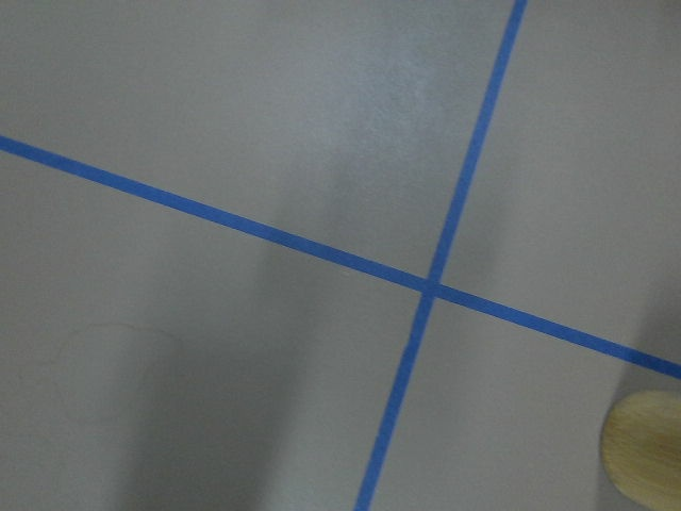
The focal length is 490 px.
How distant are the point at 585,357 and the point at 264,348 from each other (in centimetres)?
23.3

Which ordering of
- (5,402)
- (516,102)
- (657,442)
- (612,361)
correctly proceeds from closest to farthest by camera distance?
(657,442) < (5,402) < (612,361) < (516,102)

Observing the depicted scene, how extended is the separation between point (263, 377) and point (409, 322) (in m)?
0.110

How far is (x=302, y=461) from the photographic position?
33.4 cm

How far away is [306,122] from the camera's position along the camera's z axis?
0.372m

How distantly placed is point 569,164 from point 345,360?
0.230 m

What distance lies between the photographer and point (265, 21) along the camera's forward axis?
1.251 ft

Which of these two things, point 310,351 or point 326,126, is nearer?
point 310,351

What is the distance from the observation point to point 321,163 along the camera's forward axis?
36.8cm

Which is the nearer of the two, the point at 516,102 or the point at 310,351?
the point at 310,351

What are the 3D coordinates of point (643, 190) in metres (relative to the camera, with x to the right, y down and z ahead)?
(0.236, -0.050, 0.385)

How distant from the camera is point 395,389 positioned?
34.7cm

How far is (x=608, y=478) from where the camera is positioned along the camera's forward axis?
1.142 feet

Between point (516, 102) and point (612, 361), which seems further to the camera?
point (516, 102)

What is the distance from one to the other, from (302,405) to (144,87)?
259 millimetres

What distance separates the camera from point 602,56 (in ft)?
1.311

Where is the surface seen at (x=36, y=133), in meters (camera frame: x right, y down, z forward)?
(-0.220, -0.087, 0.355)

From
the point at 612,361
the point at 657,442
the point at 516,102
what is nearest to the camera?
the point at 657,442

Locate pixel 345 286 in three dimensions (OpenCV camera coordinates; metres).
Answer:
(0.003, 0.024, 0.355)

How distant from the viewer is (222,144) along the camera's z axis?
364 millimetres

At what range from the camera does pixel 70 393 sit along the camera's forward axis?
0.330 metres

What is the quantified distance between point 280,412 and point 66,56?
30.4 centimetres

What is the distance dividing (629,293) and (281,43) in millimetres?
326
